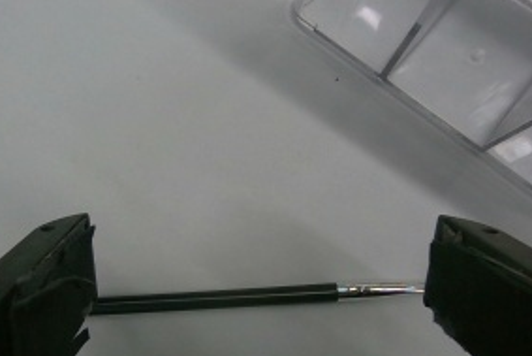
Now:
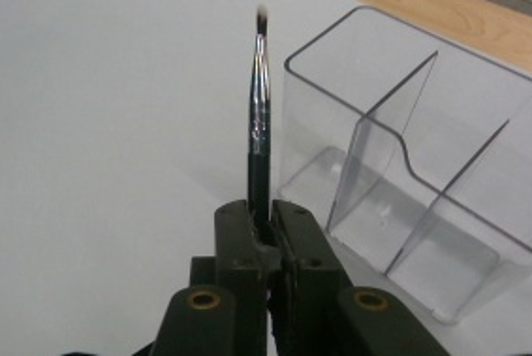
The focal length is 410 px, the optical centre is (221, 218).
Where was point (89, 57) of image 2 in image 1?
out of view
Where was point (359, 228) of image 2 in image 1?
[434, 66]
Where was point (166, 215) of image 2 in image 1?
[100, 70]
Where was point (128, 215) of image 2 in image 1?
[34, 76]
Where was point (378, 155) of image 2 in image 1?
out of view
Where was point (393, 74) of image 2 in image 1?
out of view
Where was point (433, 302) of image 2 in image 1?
out of view
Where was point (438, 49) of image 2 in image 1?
out of view
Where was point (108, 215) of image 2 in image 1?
out of view
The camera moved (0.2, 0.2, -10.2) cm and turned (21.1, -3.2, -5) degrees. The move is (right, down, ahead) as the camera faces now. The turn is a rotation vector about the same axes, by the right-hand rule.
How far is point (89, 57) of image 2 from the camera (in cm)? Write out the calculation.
Match in image 1: out of view, so can't triangulate
Estimated depth ≈ 35.3 cm
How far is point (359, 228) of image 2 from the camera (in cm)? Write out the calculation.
Match in image 1: (434, 66)
Lens distortion: small
Without the rotation = (434, 66) rotated by (-21.1, 3.2, 5) degrees = (457, 240)
Parallax in x = 457 - 359 = 98 px
Pixels from centre = 457 - 221 = 236 px
Depth = (focal length × move right - pixels from centre × move ahead) / parallax = (410 × 0.2 - 236 × (-10.2)) / 98 = (82 - (-2407.2)) / 98 = 2489.2 / 98 = 25.4 cm
